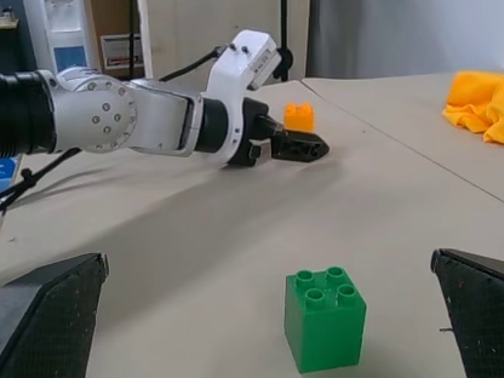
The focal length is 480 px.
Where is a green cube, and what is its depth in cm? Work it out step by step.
Pixel: (322, 318)
Opposite edges: (320, 270), (331, 368)
Apparent size = sqrt((331 - 320)^2 + (368 - 270)^2) = 99 px
Real size: about 4.8 cm
Depth = focal length * real size / apparent size = 480 * 4.8 / 99 = 23.3 cm
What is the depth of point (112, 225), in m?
0.370
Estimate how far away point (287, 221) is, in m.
0.375
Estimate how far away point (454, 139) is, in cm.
55.4
